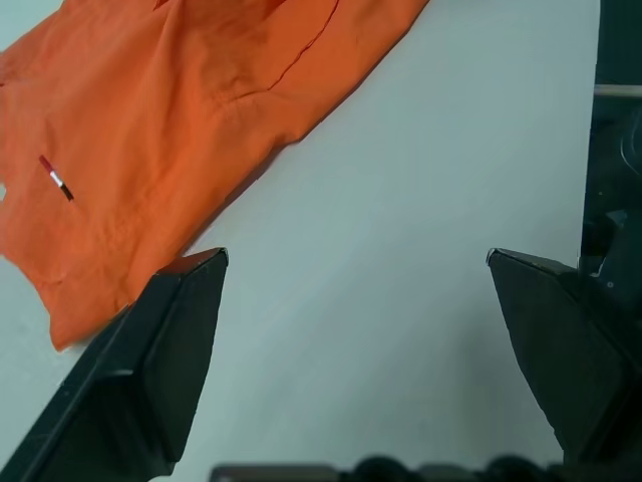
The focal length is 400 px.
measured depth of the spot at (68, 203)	8.7 inches
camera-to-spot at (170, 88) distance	8.7 inches
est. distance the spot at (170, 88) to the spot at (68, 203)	3.4 inches
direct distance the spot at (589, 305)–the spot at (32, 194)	11.1 inches
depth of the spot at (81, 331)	7.4 inches
